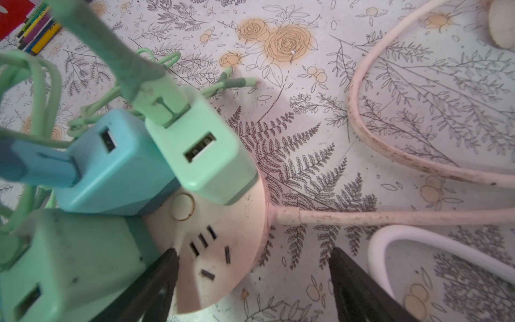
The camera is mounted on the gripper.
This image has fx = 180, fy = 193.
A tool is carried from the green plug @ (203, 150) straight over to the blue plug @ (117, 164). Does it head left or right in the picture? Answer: Left
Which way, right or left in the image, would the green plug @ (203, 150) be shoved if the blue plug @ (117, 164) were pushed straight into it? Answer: Right
